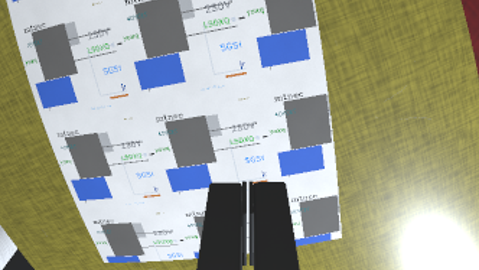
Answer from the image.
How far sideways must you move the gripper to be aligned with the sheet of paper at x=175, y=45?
0.046 metres to the left
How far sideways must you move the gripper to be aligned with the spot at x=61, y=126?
0.138 metres to the left
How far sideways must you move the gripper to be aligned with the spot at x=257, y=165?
0.008 metres to the right
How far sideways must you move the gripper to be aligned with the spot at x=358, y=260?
0.099 metres to the right
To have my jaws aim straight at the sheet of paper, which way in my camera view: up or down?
up
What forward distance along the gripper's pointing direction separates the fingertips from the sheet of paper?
~0.129 metres
